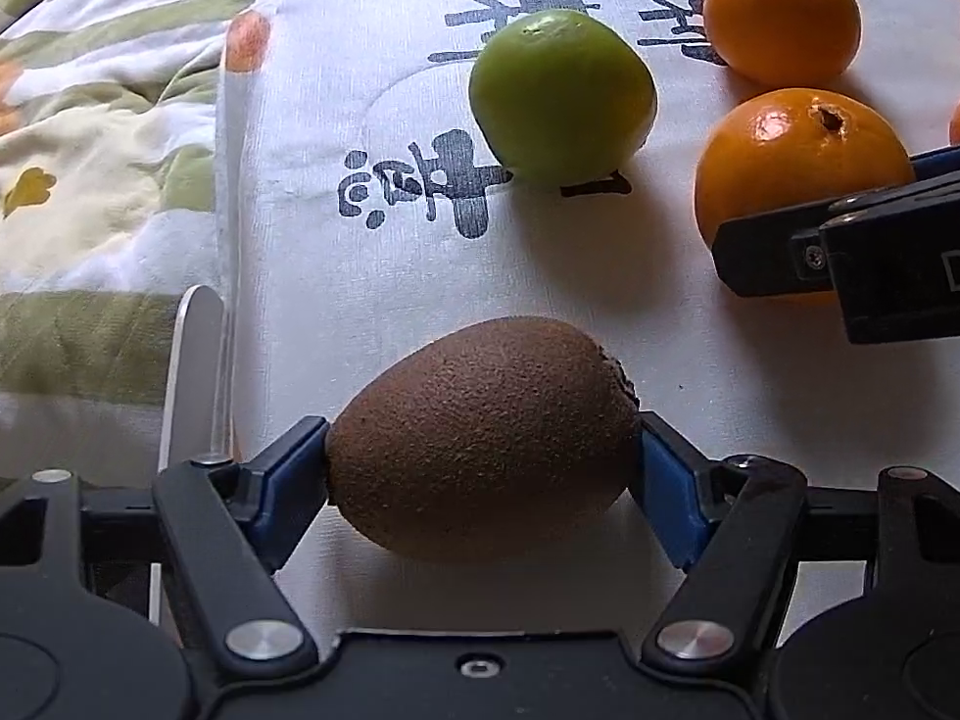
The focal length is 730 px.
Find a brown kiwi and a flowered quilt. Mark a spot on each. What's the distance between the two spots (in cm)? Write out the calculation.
Brown kiwi: pixel (501, 435), depth ≈ 12.5 cm
Flowered quilt: pixel (11, 69), depth ≈ 68.0 cm
Gap in the image plane ≈ 58.8 cm
Depth gap = 68.0 − 12.5 = 55.5 cm
Total distance = √(gap in the image plane² + depth gap²) = √(58.8² + 55.5²) = 80.9 cm
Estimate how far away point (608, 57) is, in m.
0.195
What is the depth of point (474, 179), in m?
0.227
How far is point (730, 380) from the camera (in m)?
0.176
